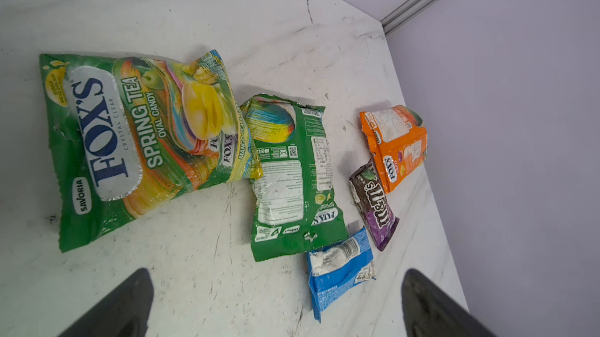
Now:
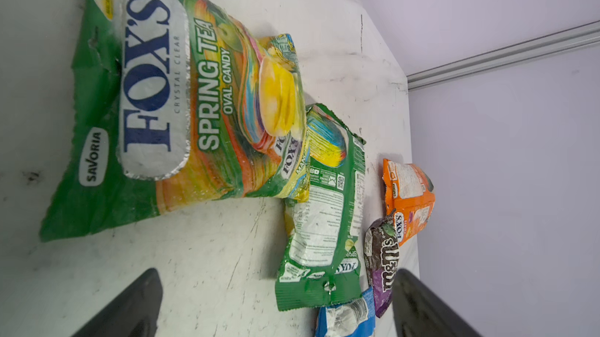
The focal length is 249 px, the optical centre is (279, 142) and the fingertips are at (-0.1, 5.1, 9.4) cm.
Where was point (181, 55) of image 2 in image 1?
[117, 110]
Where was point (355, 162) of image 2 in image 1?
[308, 129]
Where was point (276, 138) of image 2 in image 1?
[209, 140]
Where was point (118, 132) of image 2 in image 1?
[91, 176]
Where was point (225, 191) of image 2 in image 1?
[177, 190]
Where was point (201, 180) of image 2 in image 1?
[155, 188]
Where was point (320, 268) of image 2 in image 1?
[292, 223]
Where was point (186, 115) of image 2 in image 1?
[133, 149]
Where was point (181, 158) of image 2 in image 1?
[137, 178]
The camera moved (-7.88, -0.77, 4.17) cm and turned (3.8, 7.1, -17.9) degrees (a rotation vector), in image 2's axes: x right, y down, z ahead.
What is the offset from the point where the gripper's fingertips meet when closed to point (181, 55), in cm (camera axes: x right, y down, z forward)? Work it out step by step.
Match in image 1: (117, 110)
Lens distortion: small
Without the rotation = (117, 110) rotated by (-3.8, -7.1, 17.9) degrees = (89, 67)
Disparity in x = 89 - 181 = -92 px
Pixels from centre = 89 - 279 = -190 px
Depth = (focal length * move right - pixels from centre * move ahead) / disparity = (249 * (-7.88) - (-190) * 4.17) / (-92) = (-1962.12 - (-792.3)) / (-92) = -1169.82 / (-92) = 12.7 cm
Right of the camera: about -5.0 cm
Down from the camera: about -4.2 cm
From the fingertips = (right, down, depth) - fingertips = (-5.0, -4.2, 12.7) - (-0.1, 5.1, 9.4) = (-4.9, -9.3, 3.3) cm
If I closed now, would that point be between the fingertips? no
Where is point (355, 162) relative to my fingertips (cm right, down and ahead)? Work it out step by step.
Match in image 1: (308, 129)
Lens distortion: small
Without the rotation = (308, 129) rotated by (-3.8, -7.1, 17.9) degrees = (278, 150)
Disparity in x = 278 - 355 = -77 px
Pixels from centre = 278 - 279 = -1 px
Depth = (focal length * move right - pixels from centre * move ahead) / disparity = (249 * (-7.88) - (-1) * 4.17) / (-77) = (-1962.12 - (-4.17)) / (-77) = -1957.95 / (-77) = 25.4 cm
Right of the camera = (x - centre x) * depth / focal length = (355 - 279) * 25.4 / 249 = 7.8 cm
Down from the camera = (y - centre y) * depth / focal length = (162 - 142) * 25.4 / 249 = 2.0 cm
From the fingertips = (right, down, depth) - fingertips = (7.8, 2.0, 25.4) - (-0.1, 5.1, 9.4) = (7.9, -3.1, 16.0) cm
If I closed now, would that point be between the fingertips? no
